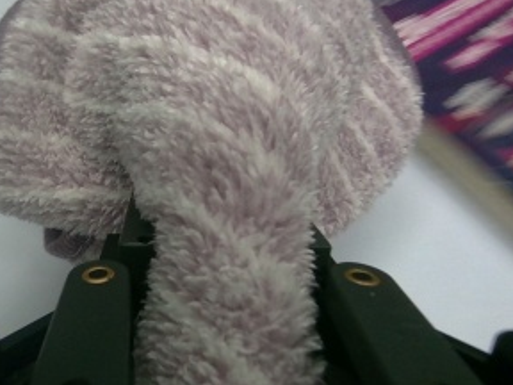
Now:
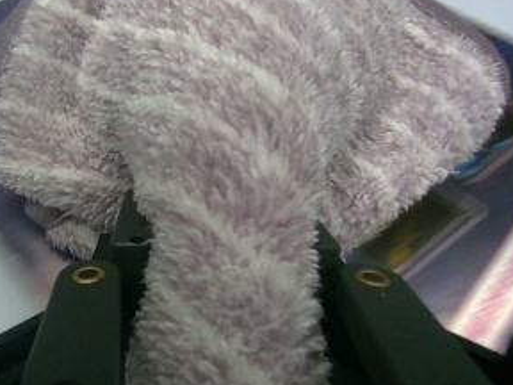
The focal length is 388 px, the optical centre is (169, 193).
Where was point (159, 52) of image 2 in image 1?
moved
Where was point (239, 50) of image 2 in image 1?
moved
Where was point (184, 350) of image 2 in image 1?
moved
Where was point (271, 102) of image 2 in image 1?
moved
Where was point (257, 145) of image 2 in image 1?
moved
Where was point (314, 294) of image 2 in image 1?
on the gripper
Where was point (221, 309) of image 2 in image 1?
moved
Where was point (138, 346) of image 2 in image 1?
moved
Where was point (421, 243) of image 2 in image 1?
out of view
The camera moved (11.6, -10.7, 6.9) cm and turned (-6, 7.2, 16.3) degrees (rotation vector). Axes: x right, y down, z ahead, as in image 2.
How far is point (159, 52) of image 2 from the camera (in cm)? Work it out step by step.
In image 1: it moved, so can't triangulate
Estimated depth ≈ 8.3 cm
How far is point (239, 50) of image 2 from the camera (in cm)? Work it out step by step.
In image 1: it moved, so can't triangulate
Estimated depth ≈ 8.0 cm
